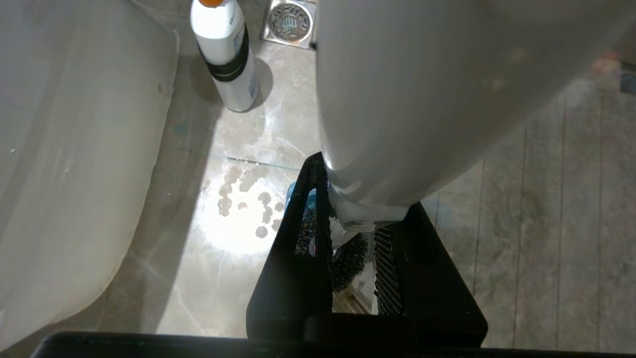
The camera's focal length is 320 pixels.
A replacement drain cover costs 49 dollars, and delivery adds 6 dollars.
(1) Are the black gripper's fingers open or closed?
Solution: Open, with a gap between them
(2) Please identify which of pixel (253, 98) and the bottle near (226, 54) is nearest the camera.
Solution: The bottle near (226, 54)
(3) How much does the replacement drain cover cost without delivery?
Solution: The replacement drain cover costs 49 dollars.
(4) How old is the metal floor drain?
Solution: The photo can't tell us how old the drain is.
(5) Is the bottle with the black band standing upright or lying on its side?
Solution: Standing upright
